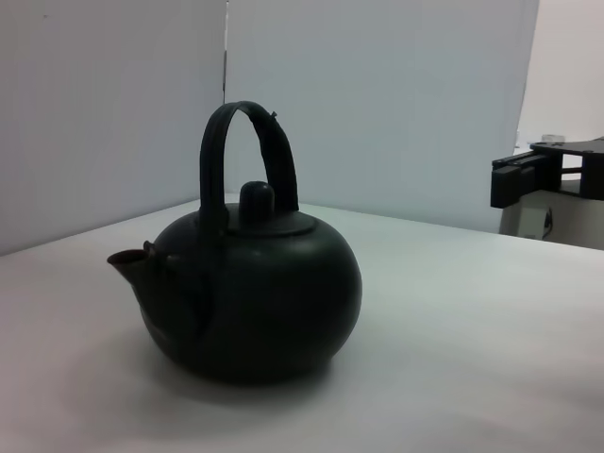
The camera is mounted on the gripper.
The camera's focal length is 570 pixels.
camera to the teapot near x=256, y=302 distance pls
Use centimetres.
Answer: 29.5 centimetres
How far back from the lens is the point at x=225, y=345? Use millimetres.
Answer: 297 millimetres
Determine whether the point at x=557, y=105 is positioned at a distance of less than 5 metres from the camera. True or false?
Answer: true
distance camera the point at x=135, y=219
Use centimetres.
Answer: 67.4 centimetres
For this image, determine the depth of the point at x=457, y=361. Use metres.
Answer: 0.373 metres
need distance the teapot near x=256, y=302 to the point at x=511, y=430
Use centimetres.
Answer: 14.9 centimetres
